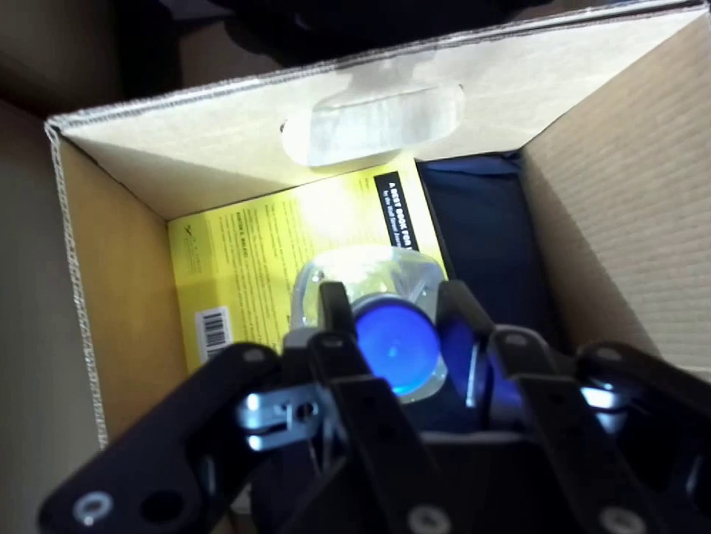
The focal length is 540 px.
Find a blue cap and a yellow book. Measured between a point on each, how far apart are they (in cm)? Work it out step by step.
Blue cap: at (398, 342), depth ~ 15.9 cm
Yellow book: at (244, 245), depth ~ 43.9 cm
Difference in the image plane ~ 8.3 cm
Depth difference = 43.9 - 15.9 = 28.0 cm
Total distance = sqrt(difference in the image plane**2 + depth difference**2) = sqrt(8.3**2 + 28.0**2) = 29.2 cm
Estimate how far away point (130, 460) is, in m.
0.089
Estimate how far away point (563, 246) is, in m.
0.430
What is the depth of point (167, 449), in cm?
9.2
